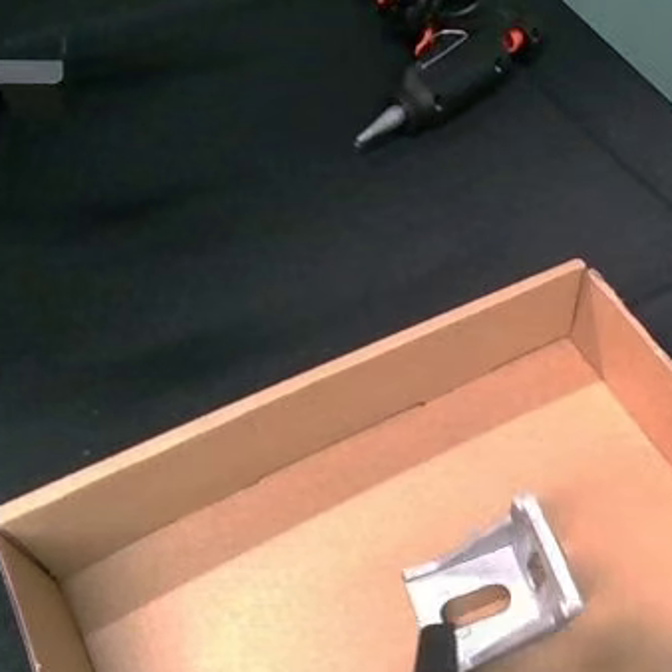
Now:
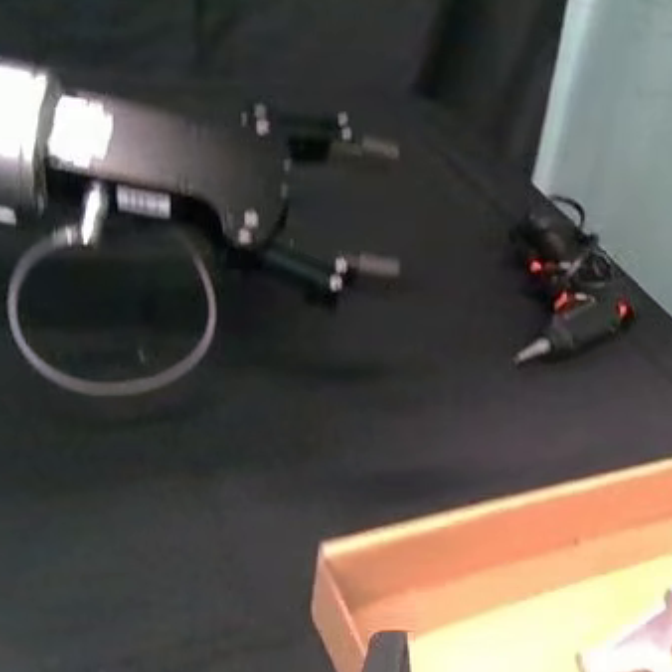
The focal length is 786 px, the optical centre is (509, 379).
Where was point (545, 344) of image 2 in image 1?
[397, 114]
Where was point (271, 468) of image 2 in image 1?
[7, 368]
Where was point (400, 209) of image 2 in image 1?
out of view
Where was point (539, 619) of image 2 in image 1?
[361, 524]
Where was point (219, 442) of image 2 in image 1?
out of view
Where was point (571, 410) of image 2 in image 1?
[436, 203]
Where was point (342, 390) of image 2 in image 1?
[114, 233]
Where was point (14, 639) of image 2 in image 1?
out of view
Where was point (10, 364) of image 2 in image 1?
out of view
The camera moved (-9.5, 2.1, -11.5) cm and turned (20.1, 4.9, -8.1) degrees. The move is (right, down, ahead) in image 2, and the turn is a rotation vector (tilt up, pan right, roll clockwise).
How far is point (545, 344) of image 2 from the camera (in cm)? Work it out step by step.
Same point in image 1: (397, 114)
Lens distortion: small
Without the rotation = (397, 114) rotated by (-20.1, -4.9, 8.1) degrees = (353, 380)
Parallax in x = 353 - 545 = -192 px
Pixels from centre = 353 - 509 = -156 px
Depth = (focal length * move right - pixels from centre * move ahead) / parallax = (786 * (-9.5) - (-156) * (-11.5)) / (-192) = (-7467 - 1794) / (-192) = -9261 / (-192) = 48.2 cm
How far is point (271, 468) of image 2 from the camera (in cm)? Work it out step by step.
Same point in image 1: (7, 368)
Lens distortion: small
Without the rotation = (7, 368) rotated by (-20.1, -4.9, 8.1) degrees = (-132, 575)
Parallax in x = -132 - 271 = -403 px
Pixels from centre = -132 - 509 = -641 px
Depth = (focal length * move right - pixels from centre * move ahead) / parallax = (786 * (-9.5) - (-641) * (-11.5)) / (-403) = (-7467 - 7371.5) / (-403) = -14838.5 / (-403) = 36.8 cm
